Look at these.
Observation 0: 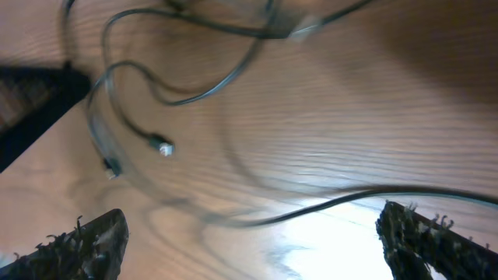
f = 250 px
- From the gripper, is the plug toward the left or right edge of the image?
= left
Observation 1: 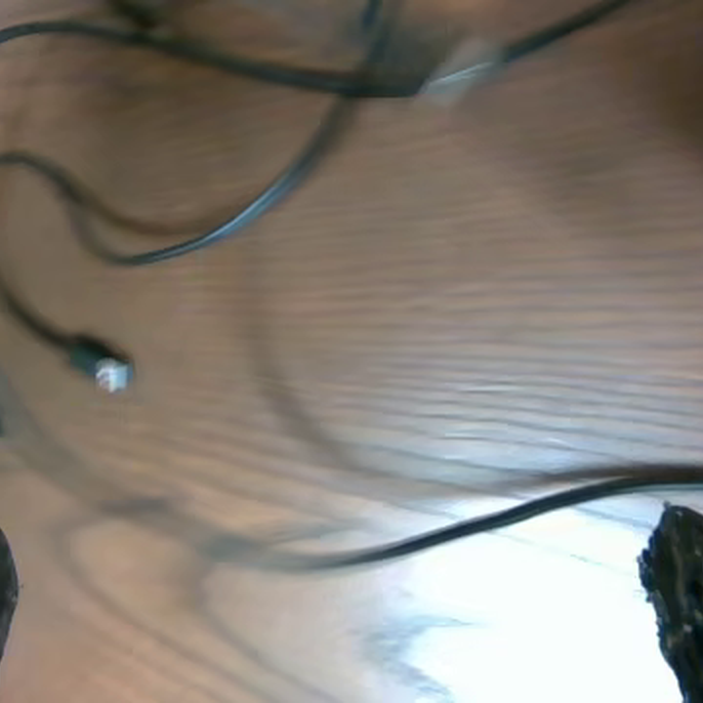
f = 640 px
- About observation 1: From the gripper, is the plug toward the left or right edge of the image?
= left
